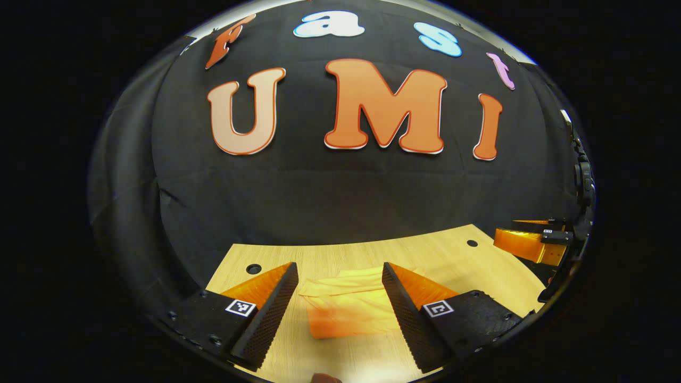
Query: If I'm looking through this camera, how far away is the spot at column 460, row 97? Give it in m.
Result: 0.370 m
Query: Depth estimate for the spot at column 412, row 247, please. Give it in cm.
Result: 57.5 cm
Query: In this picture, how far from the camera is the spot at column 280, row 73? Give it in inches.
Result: 12.9 in
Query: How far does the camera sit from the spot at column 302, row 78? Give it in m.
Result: 0.348 m
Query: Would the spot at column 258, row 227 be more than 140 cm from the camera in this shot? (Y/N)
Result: N
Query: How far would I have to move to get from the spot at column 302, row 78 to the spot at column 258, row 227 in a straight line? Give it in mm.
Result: 569 mm
